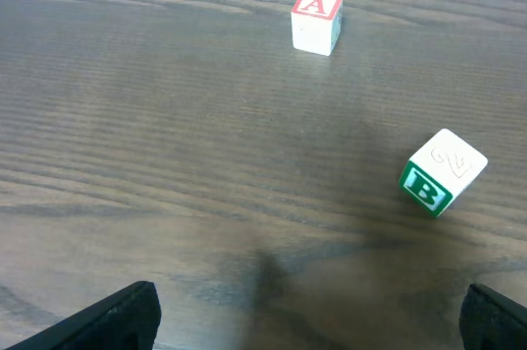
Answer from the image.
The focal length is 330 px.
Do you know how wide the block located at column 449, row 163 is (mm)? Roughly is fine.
41
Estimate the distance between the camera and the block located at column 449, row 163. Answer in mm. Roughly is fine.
172
